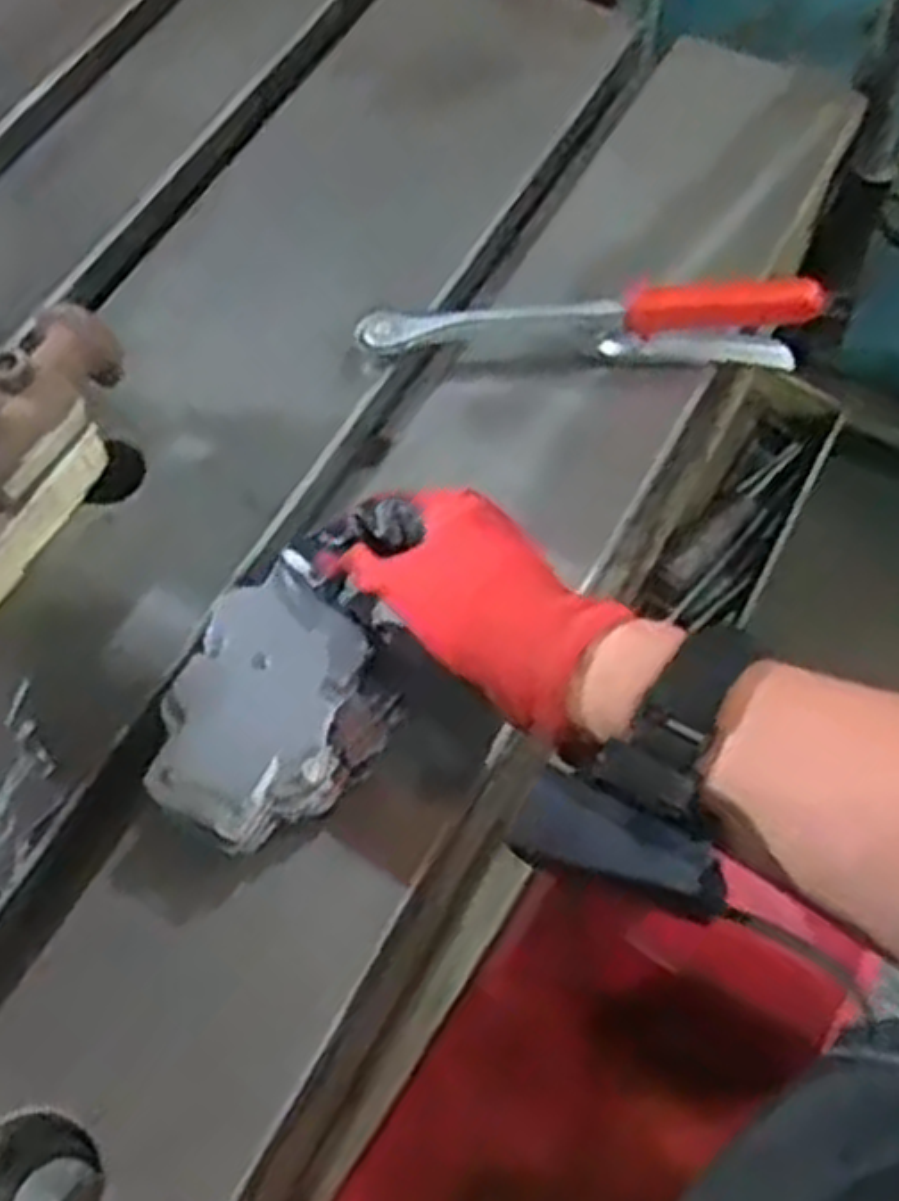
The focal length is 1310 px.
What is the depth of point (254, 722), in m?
0.500
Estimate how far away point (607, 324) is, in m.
0.621
